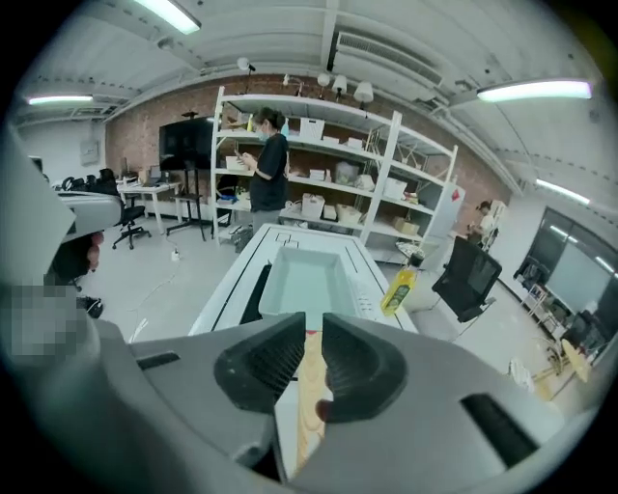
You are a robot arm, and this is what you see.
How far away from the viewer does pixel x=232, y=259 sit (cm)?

Approx. 177.7 cm.

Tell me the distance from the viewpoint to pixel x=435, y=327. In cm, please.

Approx. 125.0 cm.

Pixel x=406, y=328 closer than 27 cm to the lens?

No.

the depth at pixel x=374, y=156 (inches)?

Approx. 55.5 in.

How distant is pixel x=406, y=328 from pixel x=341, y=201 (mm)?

Approx. 2116 mm.

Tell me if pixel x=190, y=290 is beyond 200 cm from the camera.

No.

